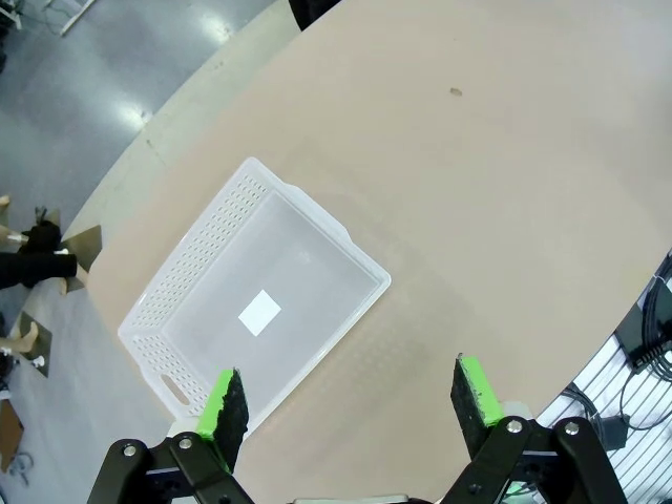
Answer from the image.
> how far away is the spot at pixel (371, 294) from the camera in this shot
The depth is 43.9 cm.
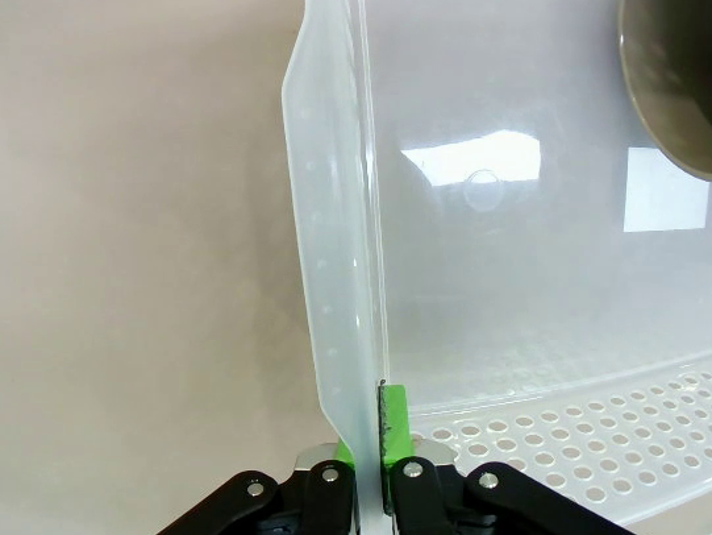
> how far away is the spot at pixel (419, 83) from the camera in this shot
The depth is 16.6 cm.
